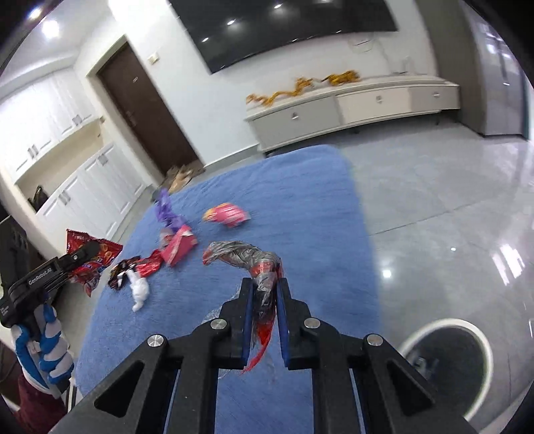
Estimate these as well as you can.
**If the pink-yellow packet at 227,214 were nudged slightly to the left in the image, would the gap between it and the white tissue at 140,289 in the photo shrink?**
Yes

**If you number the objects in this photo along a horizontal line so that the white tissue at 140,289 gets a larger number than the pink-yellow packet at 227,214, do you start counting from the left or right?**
Right

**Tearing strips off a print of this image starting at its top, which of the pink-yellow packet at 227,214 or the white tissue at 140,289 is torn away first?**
The pink-yellow packet

